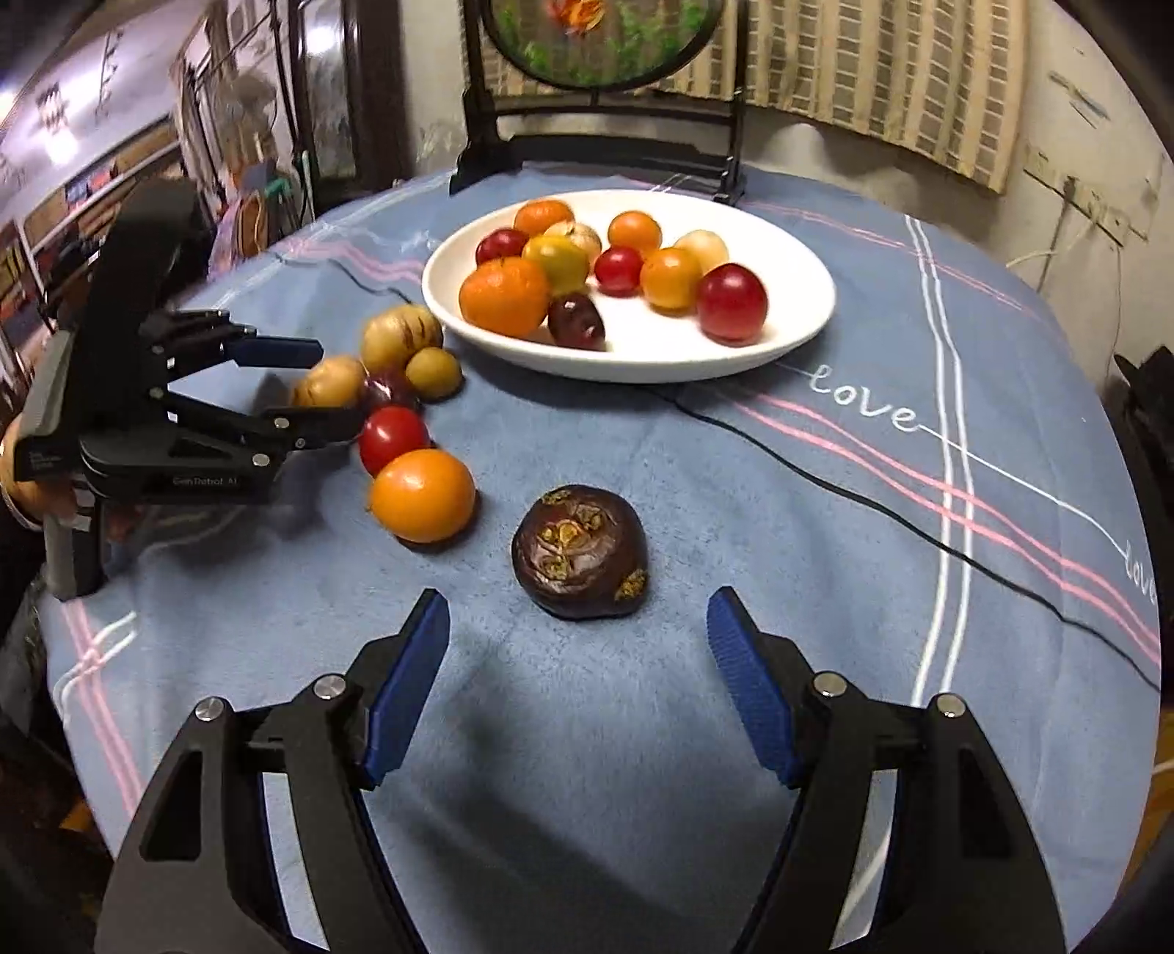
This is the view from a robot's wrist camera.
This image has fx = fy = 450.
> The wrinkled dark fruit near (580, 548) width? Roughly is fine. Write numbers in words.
forty-three millimetres
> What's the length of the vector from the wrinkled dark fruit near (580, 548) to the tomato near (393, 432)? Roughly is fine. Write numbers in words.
ninety-four millimetres
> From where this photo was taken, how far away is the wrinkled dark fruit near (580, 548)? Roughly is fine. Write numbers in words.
one hundred thirty-seven millimetres
